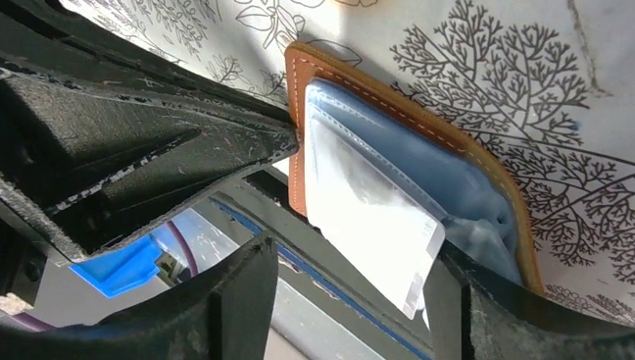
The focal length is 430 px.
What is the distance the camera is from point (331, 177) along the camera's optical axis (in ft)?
0.446

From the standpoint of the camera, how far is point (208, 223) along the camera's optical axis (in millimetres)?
369

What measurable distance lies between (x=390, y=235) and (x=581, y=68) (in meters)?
0.069

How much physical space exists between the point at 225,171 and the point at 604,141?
0.115 metres

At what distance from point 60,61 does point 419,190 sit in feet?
0.325

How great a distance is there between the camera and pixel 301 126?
15.0 centimetres

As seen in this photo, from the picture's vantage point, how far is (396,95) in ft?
0.377

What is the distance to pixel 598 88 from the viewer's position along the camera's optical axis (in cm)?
7.6

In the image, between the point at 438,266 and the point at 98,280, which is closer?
the point at 438,266

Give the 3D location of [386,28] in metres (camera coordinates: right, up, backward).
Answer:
(0.017, 0.036, -0.101)

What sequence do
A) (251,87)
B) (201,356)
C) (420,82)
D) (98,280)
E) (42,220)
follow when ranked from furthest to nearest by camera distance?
(98,280) > (251,87) > (42,220) > (420,82) > (201,356)

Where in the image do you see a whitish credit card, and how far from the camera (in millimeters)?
[372, 207], 127 millimeters

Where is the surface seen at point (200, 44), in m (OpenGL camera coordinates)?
(-0.045, 0.053, -0.170)

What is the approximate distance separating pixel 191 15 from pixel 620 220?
0.151 m

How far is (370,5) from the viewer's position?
100mm

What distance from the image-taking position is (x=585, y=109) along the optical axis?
8.0 cm

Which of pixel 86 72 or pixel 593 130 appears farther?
pixel 86 72

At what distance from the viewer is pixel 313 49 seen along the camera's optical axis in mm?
125
